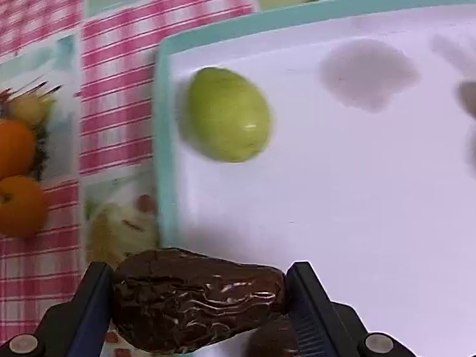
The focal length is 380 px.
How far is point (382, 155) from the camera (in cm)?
17.9
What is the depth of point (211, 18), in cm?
24.0
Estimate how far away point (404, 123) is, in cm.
18.2
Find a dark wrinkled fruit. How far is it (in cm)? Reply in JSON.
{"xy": [175, 299], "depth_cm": 9.9}
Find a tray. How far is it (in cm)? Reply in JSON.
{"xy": [377, 181], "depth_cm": 17.5}
